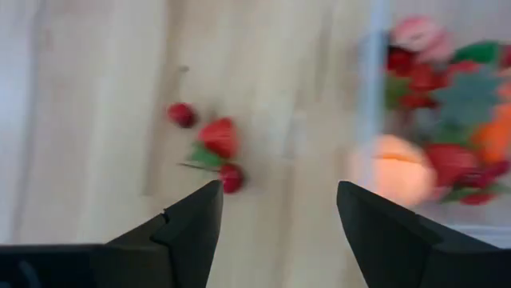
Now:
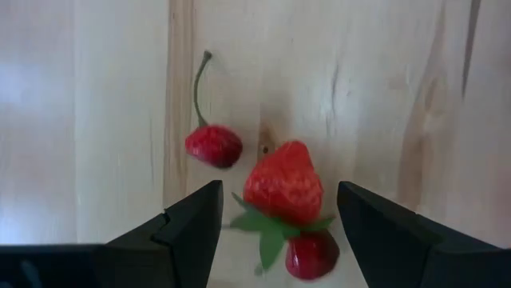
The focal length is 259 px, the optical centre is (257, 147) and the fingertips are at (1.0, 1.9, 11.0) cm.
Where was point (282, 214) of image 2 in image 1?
[216, 151]
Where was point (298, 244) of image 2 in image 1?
[224, 169]
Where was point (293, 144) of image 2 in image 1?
[225, 118]
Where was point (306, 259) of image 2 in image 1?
[228, 178]
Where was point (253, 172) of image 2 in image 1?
[202, 130]
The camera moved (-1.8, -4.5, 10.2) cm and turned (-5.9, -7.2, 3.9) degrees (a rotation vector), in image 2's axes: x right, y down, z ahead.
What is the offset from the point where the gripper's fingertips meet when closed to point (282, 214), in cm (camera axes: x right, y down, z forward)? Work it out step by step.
In image 1: (216, 151)
Lens distortion: small
With the camera's turn undone = (216, 151) rotated by (5.9, 7.2, -3.9) degrees = (248, 126)
Parallax in y = 126 - 214 = -88 px
Pixels from centre = 126 - 147 = -21 px
Depth = (focal length × move down - pixels from centre × move ahead) / parallax = (259 × (-4.5) - (-21) × 10.2) / (-88) = (-1165.5 - (-214.2)) / (-88) = -951.3 / (-88) = 10.8 cm
Right of the camera = (x - centre x) × depth / focal length = (282 - 257) × 10.8 / 259 = 1.0 cm
Down from the camera = (y - centre y) × depth / focal length = (214 - 147) × 10.8 / 259 = 2.8 cm
Offset = (right, down, depth) - fingertips = (1.0, 2.8, 10.8) - (1.0, 1.9, 11.0) = (0.0, 0.9, -0.2) cm
If I closed now, would that point be between the fingertips? yes
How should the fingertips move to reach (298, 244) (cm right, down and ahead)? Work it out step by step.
In image 1: (224, 169)
Lens distortion: small
With the camera's turn undone = (224, 169) rotated by (5.9, 7.2, -3.9) degrees = (257, 143)
Parallax in y = 143 - 244 = -101 px
Pixels from centre = 143 - 147 = -4 px
Depth = (focal length × move down - pixels from centre × move ahead) / parallax = (259 × (-4.5) - (-4) × 10.2) / (-101) = (-1165.5 - (-40.8)) / (-101) = -1124.7 / (-101) = 11.1 cm
Right of the camera = (x - centre x) × depth / focal length = (298 - 257) × 11.1 / 259 = 1.8 cm
Down from the camera = (y - centre y) × depth / focal length = (244 - 147) × 11.1 / 259 = 4.2 cm
Offset = (right, down, depth) - fingertips = (1.8, 4.2, 11.1) - (1.0, 1.9, 11.0) = (0.8, 2.3, 0.1) cm
If I closed now, would that point be between the fingertips? no
